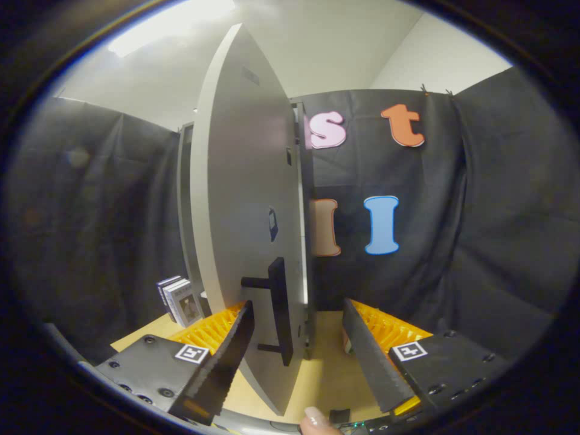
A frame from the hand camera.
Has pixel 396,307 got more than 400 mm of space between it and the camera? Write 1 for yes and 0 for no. 1
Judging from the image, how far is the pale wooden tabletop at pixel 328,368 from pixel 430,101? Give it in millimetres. around 1346 mm
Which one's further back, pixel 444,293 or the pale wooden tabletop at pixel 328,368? pixel 444,293
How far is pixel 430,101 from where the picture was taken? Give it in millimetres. around 583 mm
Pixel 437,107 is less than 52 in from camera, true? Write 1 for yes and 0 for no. 1
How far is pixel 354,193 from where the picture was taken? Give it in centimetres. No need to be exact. around 79 cm
